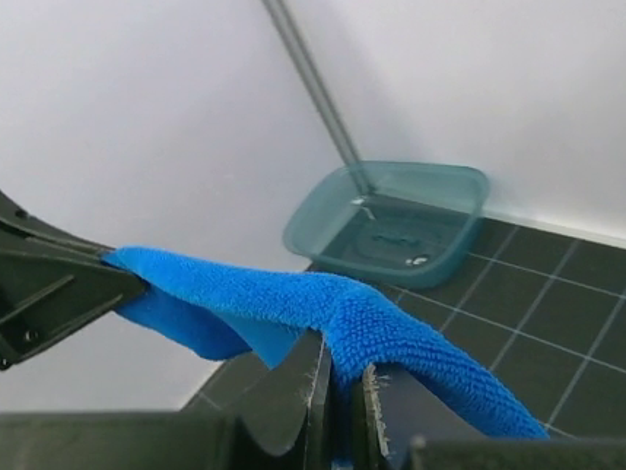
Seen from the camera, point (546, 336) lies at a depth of 76.0 centimetres.
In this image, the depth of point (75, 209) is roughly 85.6 centimetres.
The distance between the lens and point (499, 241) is 92.6 centimetres.
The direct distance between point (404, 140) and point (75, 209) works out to 55.4 centimetres.
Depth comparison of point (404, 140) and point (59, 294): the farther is point (404, 140).
